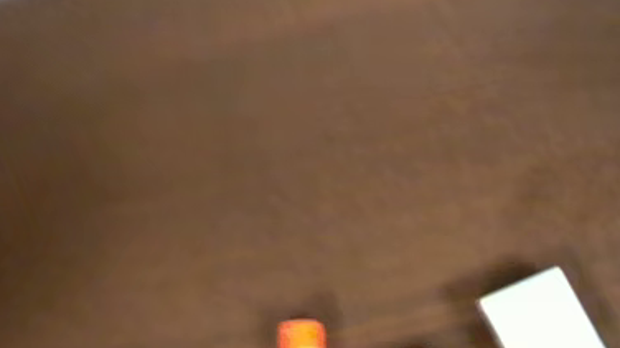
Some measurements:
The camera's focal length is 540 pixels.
> Of the two, the spot at pixel column 365, row 213 and the spot at pixel column 414, row 18, which is closest to the camera?
It looks like the spot at pixel column 365, row 213 is nearer.
> Of the two, the spot at pixel column 444, row 193 and the spot at pixel column 317, row 48, which is closest to the camera?
It looks like the spot at pixel column 444, row 193 is nearer.
> how far between the spot at pixel column 444, row 193 and the spot at pixel column 365, row 213
(in m)
It comes to 0.057 meters.
> What is the distance between the spot at pixel column 213, row 216 and the spot at pixel column 414, row 18, measured point to point in m?
Best guess: 0.222 meters.
> In this picture, how far from the camera is the spot at pixel column 96, row 174 in m?
Maybe 0.438 meters.
> What distance separates the spot at pixel column 96, row 174 from the spot at pixel column 221, row 73 in m?
About 0.131 meters.
> What distance separates the spot at pixel column 221, row 73 from the camera in m?
Roughly 0.453 meters from the viewpoint.
